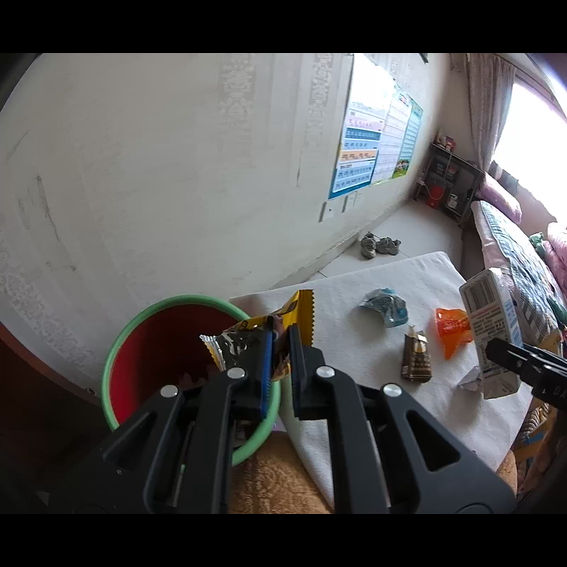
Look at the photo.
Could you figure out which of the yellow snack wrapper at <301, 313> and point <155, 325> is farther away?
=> point <155, 325>
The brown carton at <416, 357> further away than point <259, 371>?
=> yes
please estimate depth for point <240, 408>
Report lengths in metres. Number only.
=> 0.065
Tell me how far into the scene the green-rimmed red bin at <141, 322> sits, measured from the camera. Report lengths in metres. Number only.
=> 0.270
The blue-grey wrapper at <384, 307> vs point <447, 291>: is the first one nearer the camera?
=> yes
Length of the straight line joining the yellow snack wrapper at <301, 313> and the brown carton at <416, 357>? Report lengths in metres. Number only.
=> 0.252
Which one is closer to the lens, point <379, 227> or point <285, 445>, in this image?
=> point <285, 445>
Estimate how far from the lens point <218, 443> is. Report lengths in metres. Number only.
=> 0.044
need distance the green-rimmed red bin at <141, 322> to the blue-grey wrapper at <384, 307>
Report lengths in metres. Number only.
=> 0.383
